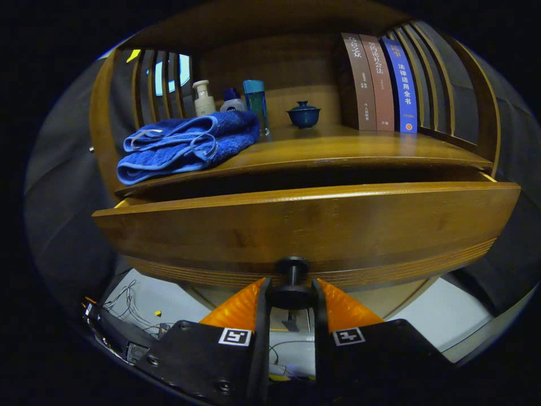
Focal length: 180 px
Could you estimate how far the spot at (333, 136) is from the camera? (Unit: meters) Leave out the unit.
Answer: 0.235
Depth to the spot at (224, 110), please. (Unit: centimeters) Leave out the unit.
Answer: 34.5
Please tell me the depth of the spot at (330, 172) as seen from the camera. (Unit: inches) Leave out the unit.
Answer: 5.7
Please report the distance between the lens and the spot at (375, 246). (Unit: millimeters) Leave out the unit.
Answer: 110
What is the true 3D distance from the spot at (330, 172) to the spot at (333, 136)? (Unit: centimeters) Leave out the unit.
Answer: 12.6
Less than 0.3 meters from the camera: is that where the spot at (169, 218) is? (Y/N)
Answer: Y
